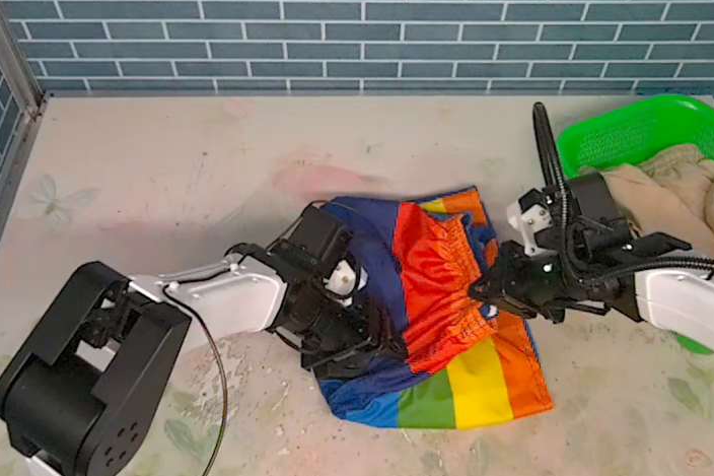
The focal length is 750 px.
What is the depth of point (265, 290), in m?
0.68
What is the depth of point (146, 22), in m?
1.18
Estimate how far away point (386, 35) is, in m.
1.19
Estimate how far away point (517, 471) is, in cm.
85.6
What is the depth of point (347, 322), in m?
0.84
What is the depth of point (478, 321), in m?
0.86
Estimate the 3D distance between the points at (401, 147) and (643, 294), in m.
0.58
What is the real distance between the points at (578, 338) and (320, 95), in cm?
58.3
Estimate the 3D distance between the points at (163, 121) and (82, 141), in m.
0.13
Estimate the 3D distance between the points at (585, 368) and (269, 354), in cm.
39.9
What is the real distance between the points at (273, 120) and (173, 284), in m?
0.68
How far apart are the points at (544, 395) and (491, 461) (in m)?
0.10
